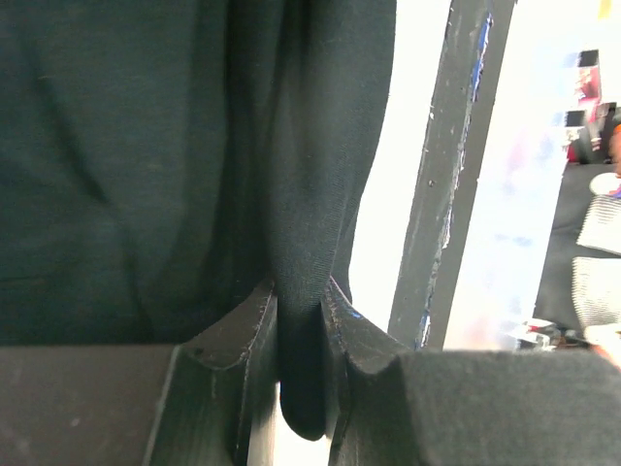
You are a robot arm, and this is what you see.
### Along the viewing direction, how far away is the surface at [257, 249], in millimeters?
153

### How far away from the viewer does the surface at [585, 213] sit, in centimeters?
81.5

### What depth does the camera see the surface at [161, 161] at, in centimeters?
13.5

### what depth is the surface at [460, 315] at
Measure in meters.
0.407

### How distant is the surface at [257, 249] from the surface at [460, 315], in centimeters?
32.6

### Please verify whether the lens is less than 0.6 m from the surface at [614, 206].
No

